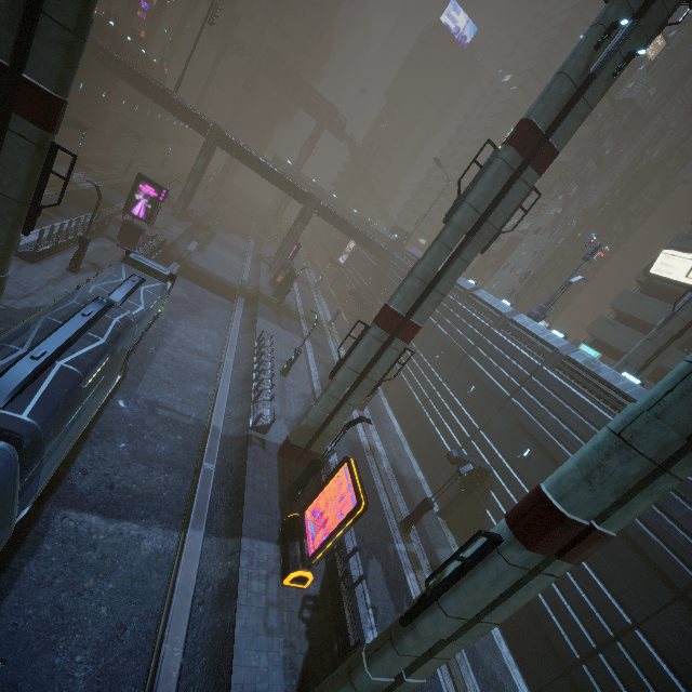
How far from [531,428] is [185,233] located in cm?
4174

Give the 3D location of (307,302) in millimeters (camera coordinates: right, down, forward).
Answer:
(-5325, -6075, 48000)

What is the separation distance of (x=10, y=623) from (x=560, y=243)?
5680 centimetres

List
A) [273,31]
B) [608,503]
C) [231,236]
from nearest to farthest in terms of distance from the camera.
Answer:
1. [608,503]
2. [231,236]
3. [273,31]

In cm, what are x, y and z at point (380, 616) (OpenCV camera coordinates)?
(144, 1146, 1464)

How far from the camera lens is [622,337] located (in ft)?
100

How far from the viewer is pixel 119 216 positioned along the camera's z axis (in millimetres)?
33281

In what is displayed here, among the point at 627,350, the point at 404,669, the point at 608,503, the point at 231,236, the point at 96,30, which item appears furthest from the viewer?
the point at 231,236

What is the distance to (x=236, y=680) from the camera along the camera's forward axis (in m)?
10.1

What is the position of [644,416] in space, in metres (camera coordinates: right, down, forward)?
(5.47, 1.30, 6.34)

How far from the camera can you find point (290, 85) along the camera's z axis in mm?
77375

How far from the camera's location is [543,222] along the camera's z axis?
48062 millimetres

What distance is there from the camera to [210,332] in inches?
1097

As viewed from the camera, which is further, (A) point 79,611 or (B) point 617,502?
(A) point 79,611

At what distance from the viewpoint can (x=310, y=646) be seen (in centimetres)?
1210

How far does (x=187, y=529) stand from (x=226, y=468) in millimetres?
4117

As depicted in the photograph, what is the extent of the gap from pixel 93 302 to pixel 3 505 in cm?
670

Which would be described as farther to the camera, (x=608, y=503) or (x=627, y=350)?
(x=627, y=350)

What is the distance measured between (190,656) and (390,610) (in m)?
8.38

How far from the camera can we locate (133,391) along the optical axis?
18172mm

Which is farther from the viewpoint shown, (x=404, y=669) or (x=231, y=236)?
(x=231, y=236)

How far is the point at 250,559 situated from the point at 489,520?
48.5 feet

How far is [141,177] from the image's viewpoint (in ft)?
86.3
